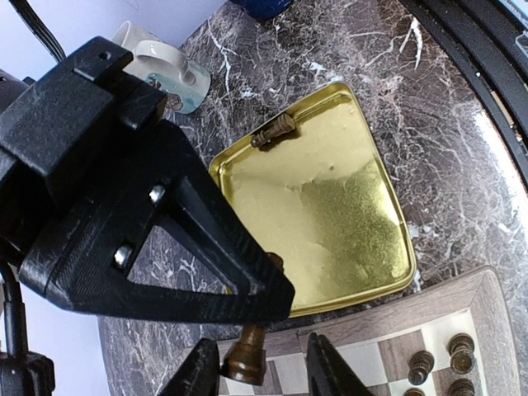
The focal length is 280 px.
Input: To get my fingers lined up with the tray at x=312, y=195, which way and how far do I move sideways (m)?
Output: 0.043 right
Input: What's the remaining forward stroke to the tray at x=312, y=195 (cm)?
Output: 15.3
